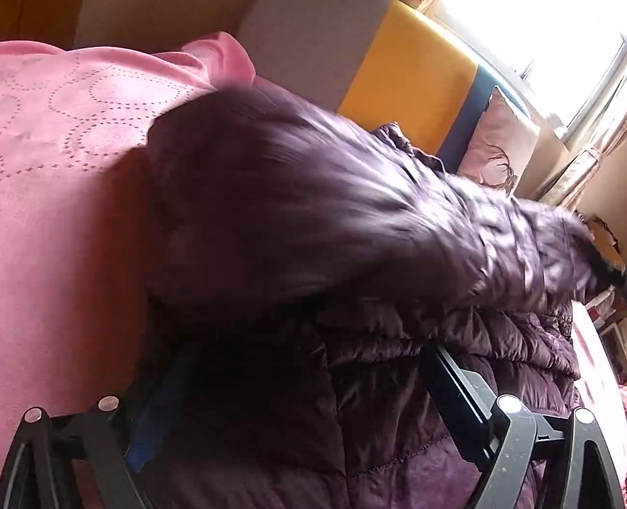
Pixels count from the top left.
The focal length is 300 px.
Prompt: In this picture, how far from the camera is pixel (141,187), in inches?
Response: 6.5in.

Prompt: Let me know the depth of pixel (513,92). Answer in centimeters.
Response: 90.0cm.

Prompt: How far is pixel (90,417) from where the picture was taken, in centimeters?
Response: 5.9cm.

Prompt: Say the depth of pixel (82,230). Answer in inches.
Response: 5.1in.

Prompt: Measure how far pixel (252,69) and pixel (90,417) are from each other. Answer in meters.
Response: 0.850m.

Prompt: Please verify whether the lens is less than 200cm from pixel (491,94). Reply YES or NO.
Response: YES.

